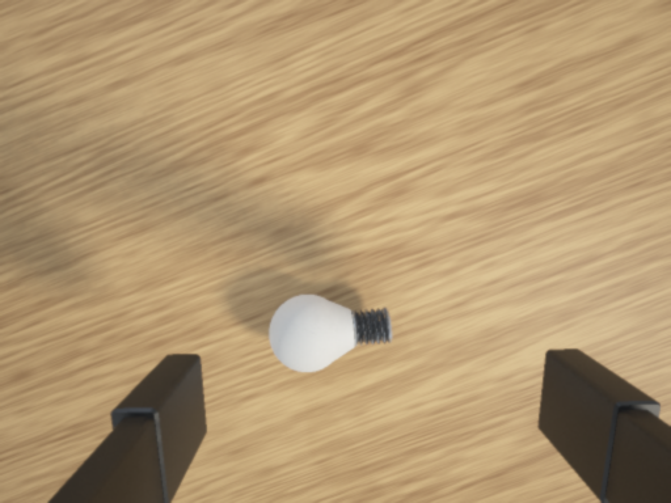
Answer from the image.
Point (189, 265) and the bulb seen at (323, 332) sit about 0.062 metres from each other.
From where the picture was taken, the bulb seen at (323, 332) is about 0.120 metres away.
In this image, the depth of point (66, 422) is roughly 0.152 metres.
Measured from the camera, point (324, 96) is 0.130 metres away.
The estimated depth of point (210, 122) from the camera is 0.130 metres.
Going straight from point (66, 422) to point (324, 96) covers 0.174 metres.
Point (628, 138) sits 0.137 metres from the camera.
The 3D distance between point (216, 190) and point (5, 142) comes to 0.077 metres.
